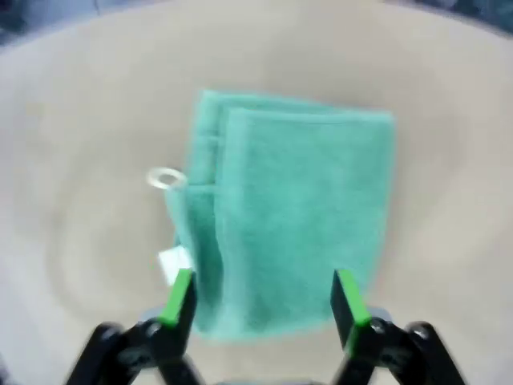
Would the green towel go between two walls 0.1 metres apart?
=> Nope
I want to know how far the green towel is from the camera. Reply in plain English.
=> Relative to the camera, the green towel sits at a depth of 0.251 metres.
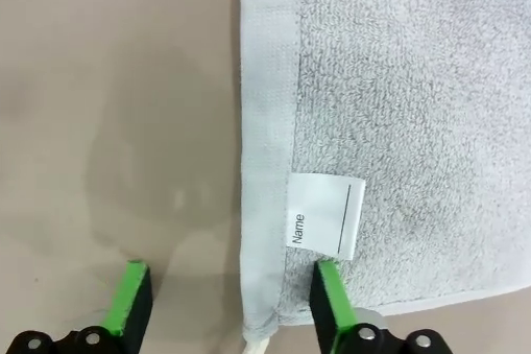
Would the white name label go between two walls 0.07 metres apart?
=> Yep
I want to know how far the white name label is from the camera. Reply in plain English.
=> Relative to the camera, the white name label sits at a depth of 0.136 metres.
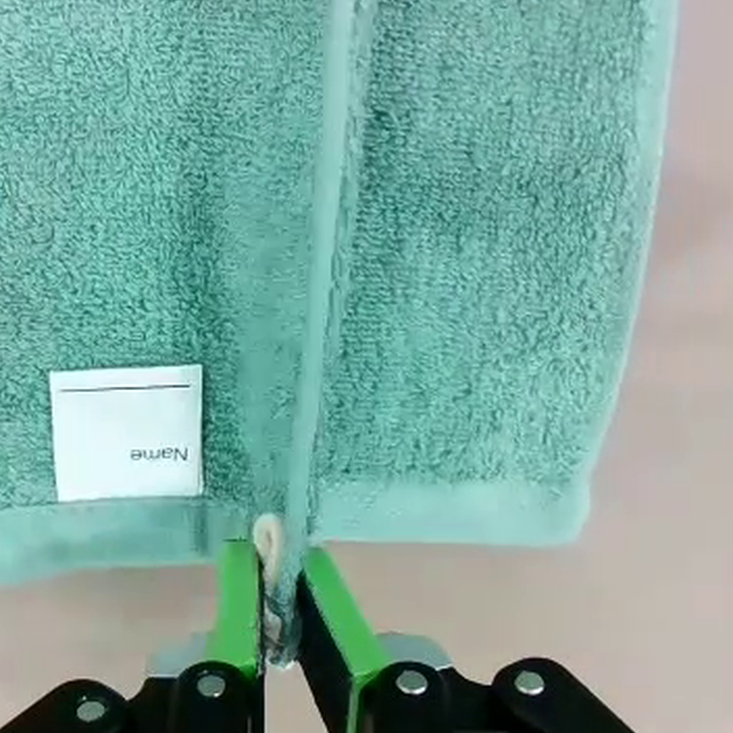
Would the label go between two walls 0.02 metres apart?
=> Nope
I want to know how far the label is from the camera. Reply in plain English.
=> Relative to the camera, the label sits at a depth of 0.161 metres.
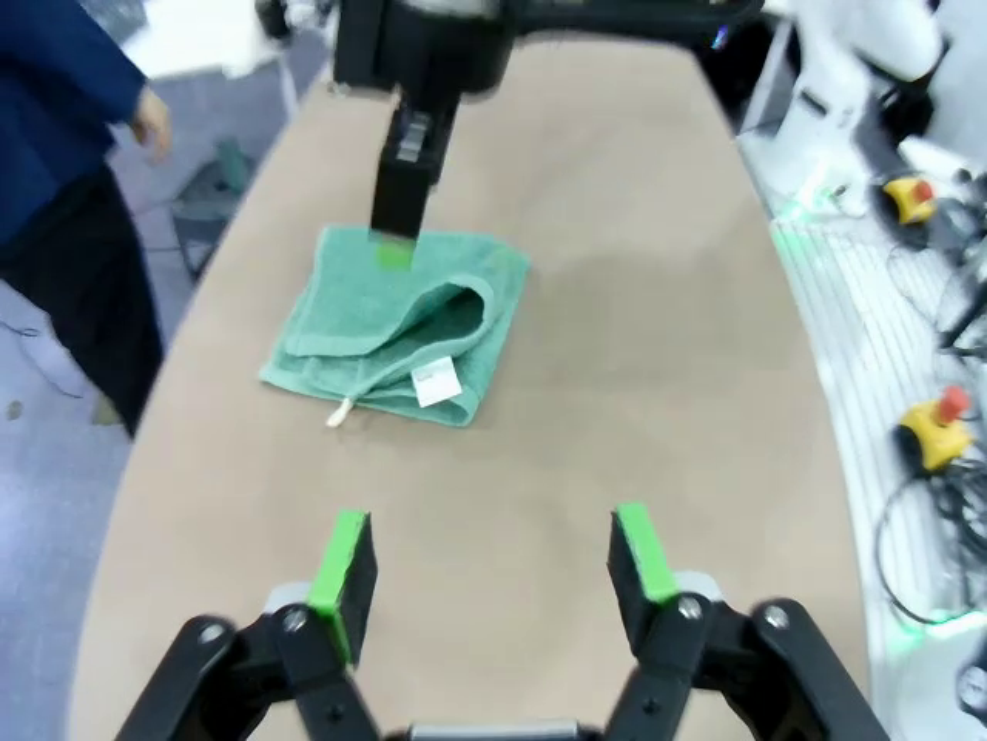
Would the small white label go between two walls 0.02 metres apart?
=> Nope
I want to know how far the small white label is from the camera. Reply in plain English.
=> Relative to the camera, the small white label sits at a depth of 0.429 metres.
